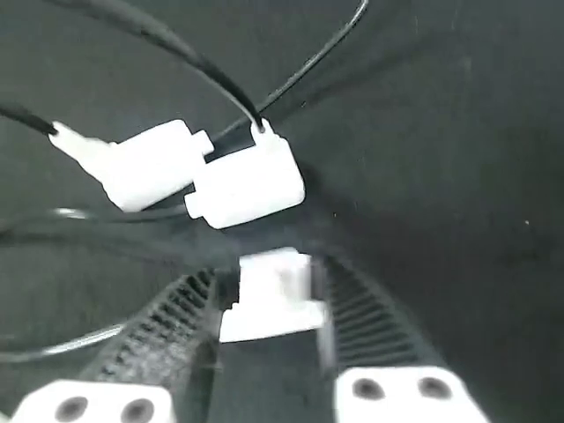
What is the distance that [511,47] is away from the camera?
20.6cm

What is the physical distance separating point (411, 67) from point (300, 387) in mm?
166

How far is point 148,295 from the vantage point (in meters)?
0.191

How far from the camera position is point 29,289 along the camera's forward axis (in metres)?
0.202

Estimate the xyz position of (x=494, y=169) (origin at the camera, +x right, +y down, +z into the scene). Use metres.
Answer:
(0.101, -0.017, 0.187)

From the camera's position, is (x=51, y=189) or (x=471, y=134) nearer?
(x=471, y=134)

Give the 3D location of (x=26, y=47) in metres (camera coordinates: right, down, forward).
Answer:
(-0.158, -0.100, 0.254)

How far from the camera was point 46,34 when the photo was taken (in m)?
0.255

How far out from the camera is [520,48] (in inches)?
8.06

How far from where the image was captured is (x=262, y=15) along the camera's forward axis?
23.5 centimetres

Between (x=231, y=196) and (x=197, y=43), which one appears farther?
(x=197, y=43)

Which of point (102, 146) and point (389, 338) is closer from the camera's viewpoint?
point (389, 338)

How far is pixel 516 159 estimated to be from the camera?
0.187 m

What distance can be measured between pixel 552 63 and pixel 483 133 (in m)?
0.054

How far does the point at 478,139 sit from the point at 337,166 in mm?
68

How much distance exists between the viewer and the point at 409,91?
0.206m

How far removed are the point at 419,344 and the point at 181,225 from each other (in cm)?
14.0

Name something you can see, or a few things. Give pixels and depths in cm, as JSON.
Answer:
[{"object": "small white plug", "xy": [270, 304], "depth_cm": 12.2}]
